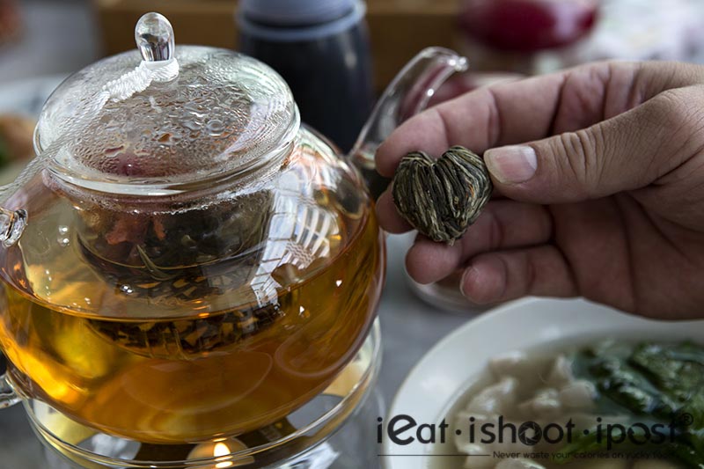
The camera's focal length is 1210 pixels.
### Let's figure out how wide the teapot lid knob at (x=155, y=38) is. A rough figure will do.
roughly 1 cm

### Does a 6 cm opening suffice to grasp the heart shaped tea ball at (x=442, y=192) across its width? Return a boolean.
true

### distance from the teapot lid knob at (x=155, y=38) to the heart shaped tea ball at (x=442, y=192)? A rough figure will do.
roughly 9 cm

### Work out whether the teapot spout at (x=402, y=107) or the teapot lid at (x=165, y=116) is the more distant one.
the teapot spout

